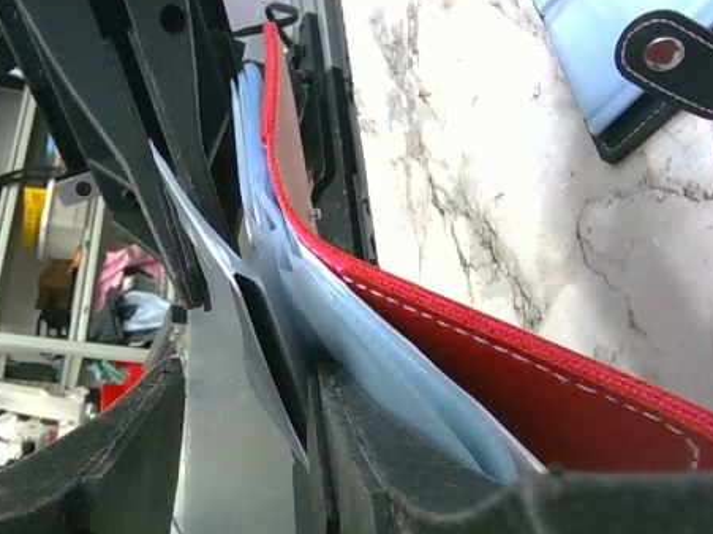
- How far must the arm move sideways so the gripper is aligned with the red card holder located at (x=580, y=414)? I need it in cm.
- Right 6.0 cm
